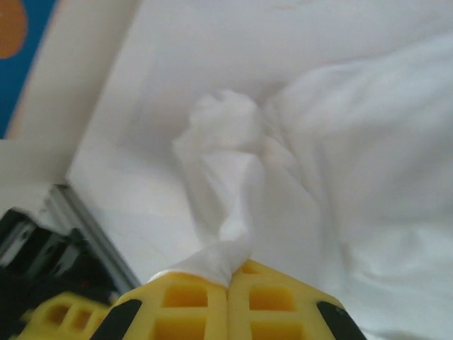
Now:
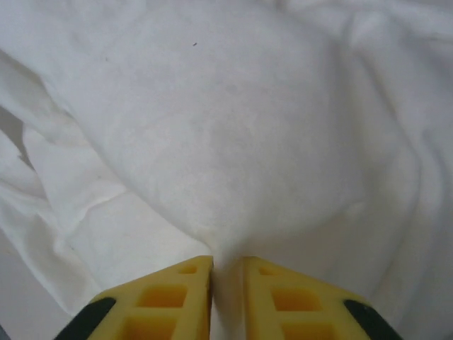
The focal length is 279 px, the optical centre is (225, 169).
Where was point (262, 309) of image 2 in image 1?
on the gripper
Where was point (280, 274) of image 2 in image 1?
on the gripper
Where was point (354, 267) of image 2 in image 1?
out of view
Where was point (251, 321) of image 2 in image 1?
on the gripper
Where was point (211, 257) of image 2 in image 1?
moved
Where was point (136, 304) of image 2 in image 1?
on the gripper
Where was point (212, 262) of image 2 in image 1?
moved
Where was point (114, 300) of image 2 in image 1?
on the gripper
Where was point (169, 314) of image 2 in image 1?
on the gripper
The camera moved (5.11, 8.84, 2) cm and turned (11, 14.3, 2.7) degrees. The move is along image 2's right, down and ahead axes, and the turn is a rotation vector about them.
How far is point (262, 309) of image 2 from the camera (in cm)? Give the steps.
In image 1: it moves with the camera, so can't triangulate
Depth ~ 6.1 cm
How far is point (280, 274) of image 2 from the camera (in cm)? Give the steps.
In image 1: it moves with the camera, so can't triangulate
Depth ~ 7.7 cm
